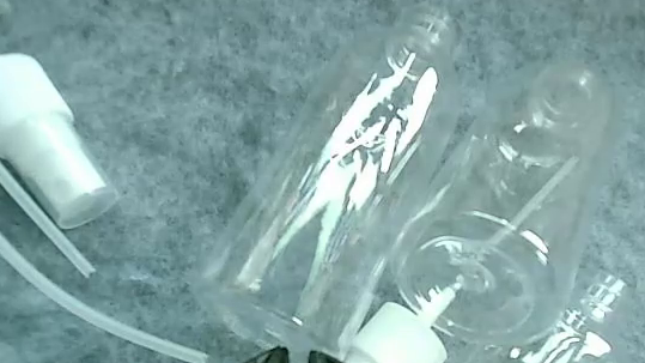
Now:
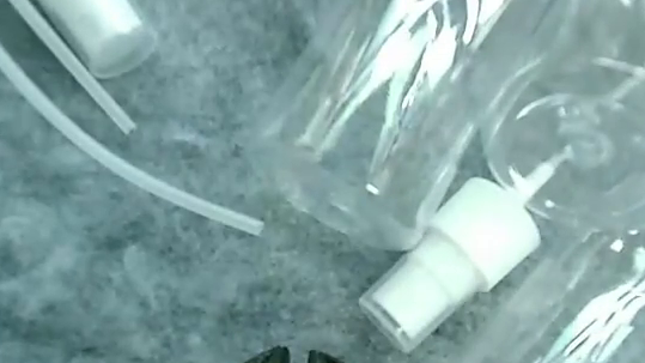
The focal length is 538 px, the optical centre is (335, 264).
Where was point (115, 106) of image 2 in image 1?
[76, 252]
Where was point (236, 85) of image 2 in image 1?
[186, 231]
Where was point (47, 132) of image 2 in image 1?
[12, 277]
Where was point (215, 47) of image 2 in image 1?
[168, 200]
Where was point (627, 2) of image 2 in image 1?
[510, 159]
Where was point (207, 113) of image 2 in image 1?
[160, 255]
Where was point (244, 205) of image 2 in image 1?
[191, 336]
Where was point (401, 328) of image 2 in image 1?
out of view
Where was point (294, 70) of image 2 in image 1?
[237, 217]
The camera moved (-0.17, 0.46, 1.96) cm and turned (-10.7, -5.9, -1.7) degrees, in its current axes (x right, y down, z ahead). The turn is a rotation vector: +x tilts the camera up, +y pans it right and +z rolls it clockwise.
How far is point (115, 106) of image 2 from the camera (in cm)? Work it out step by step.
Match in image 1: (76, 252)
Lens distortion: small
Without the rotation = (76, 252) rotated by (10.7, 5.9, 1.7) degrees = (138, 146)
Parallax in y = 146 - 106 = 40 px
Pixels from centre = 146 - 264 = -118 px
Depth = (focal length · move down - pixels from centre · move ahead) / parallax = (538 · 0.46 - (-118) · 1.96) / 40 = (247.48 - (-231.28)) / 40 = 478.76 / 40 = 12.0 cm
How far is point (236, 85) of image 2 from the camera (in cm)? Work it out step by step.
Match in image 1: (186, 231)
Lens distortion: small
Without the rotation = (186, 231) rotated by (10.7, 5.9, 1.7) degrees = (243, 126)
Parallax in y = 126 - 85 = 41 px
Pixels from centre = 126 - 264 = -138 px
Depth = (focal length · move down - pixels from centre · move ahead) / parallax = (538 · 0.46 - (-138) · 1.96) / 41 = (247.48 - (-270.48)) / 41 = 517.96 / 41 = 12.6 cm
